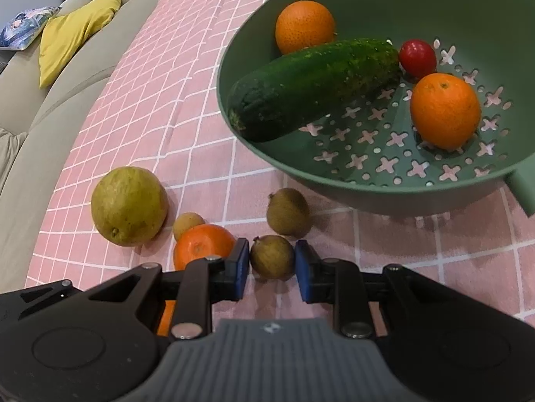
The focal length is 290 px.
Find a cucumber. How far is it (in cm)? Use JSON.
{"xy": [291, 92], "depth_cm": 11.3}
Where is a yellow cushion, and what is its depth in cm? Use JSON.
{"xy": [64, 34], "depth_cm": 90.1}
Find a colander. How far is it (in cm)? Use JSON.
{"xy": [364, 155], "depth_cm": 18.3}
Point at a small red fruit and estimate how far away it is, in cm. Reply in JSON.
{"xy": [417, 57], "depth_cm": 17.4}
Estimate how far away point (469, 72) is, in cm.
17.0
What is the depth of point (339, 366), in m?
0.043
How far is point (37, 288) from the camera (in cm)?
13.6
